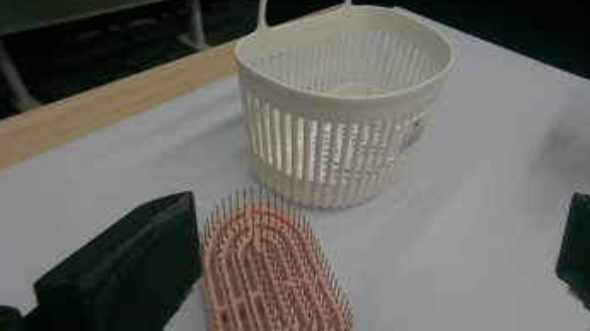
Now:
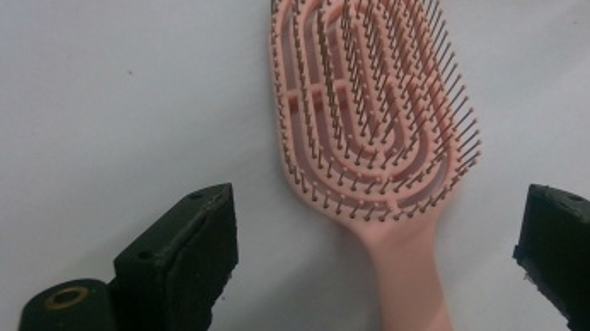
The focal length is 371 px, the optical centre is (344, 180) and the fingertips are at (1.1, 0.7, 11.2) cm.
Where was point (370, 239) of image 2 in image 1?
out of view
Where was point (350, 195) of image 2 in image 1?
out of view
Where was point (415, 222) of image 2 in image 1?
out of view
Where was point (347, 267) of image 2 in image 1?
out of view
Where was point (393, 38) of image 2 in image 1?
[287, 255]
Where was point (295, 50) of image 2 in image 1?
[221, 277]
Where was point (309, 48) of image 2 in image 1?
[231, 273]
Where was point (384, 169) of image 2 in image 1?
out of view
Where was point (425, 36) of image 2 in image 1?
[309, 249]
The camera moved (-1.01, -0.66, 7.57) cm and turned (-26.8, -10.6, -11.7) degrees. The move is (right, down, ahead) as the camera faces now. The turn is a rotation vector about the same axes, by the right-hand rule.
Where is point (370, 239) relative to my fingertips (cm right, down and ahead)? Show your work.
Match in image 1: out of view, so can't triangulate
Depth: about 12.1 cm
Right of the camera = (x - centre x) * depth / focal length = (370 - 344) * 12.1 / 371 = 0.8 cm
Down from the camera = (y - centre y) * depth / focal length = (239 - 180) * 12.1 / 371 = 1.9 cm
From the fingertips = (right, down, depth) - fingertips = (0.8, 1.9, 12.1) - (1.1, 0.7, 11.2) = (-0.3, 1.2, 0.9) cm
Between the fingers? maybe
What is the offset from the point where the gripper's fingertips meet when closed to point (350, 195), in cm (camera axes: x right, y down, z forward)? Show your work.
Match in image 1: out of view, so can't triangulate
Depth: about 12.9 cm
Right of the camera = (x - centre x) * depth / focal length = (350 - 344) * 12.9 / 371 = 0.2 cm
Down from the camera = (y - centre y) * depth / focal length = (195 - 180) * 12.9 / 371 = 0.5 cm
From the fingertips = (right, down, depth) - fingertips = (0.2, 0.5, 12.9) - (1.1, 0.7, 11.2) = (-0.9, -0.2, 1.7) cm
Between the fingers? no
